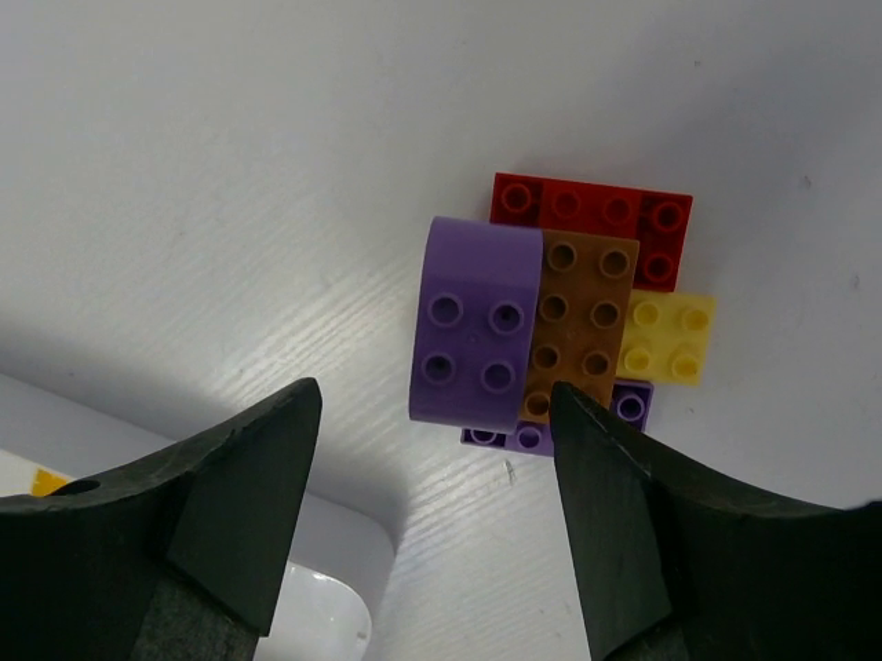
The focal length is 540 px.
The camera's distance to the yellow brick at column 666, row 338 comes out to 18 cm.
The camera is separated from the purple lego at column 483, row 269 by 15 cm.
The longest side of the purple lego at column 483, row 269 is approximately 6 cm.
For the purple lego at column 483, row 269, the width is 3 cm.
